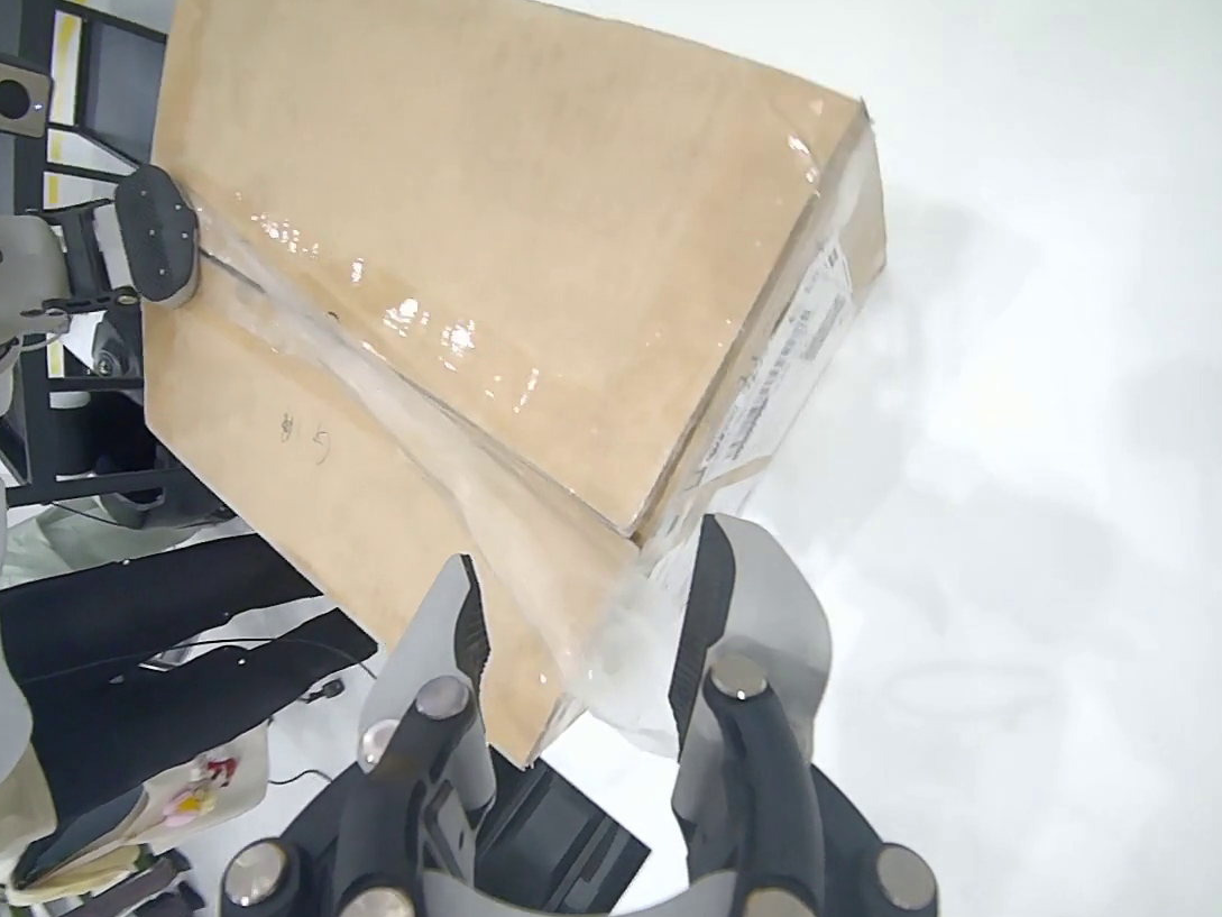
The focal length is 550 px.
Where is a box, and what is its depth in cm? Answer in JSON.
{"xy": [612, 245], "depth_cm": 15.4}
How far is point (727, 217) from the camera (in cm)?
13.7
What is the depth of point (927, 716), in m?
0.297
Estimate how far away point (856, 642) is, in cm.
30.7
